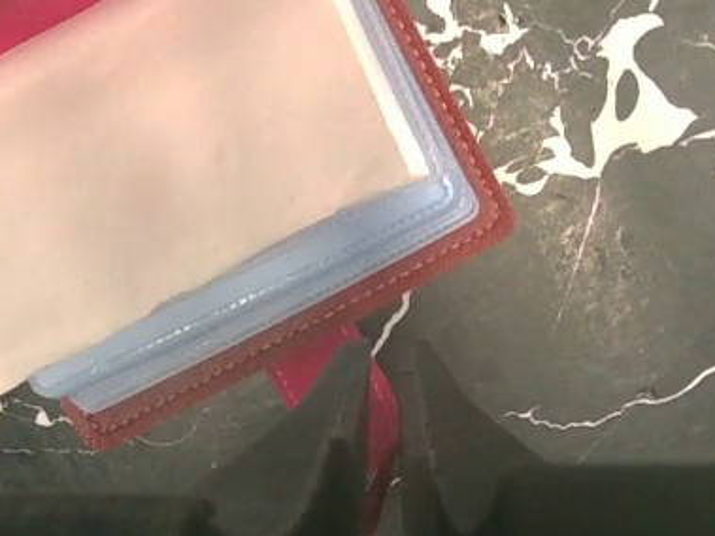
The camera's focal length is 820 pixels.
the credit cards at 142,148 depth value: 14.5 cm.
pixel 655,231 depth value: 17.1 cm.
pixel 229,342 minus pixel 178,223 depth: 2.4 cm.
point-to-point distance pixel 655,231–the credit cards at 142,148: 10.5 cm.
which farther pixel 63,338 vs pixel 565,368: Pixel 565,368.
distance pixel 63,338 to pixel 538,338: 9.6 cm.
